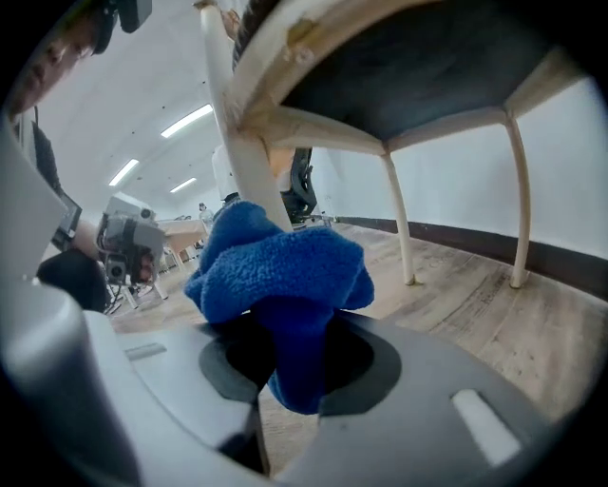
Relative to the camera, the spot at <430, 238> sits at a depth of 51.8 centimetres.
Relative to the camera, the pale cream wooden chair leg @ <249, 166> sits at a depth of 9.4 centimetres.
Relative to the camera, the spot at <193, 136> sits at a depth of 284.4 centimetres.
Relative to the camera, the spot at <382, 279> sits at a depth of 44.7 centimetres.
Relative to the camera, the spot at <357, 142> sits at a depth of 20.3 centimetres.
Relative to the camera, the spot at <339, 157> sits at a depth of 112.7 centimetres.
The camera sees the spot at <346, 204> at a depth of 137.2 centimetres.
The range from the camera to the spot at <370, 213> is 99.9 centimetres.
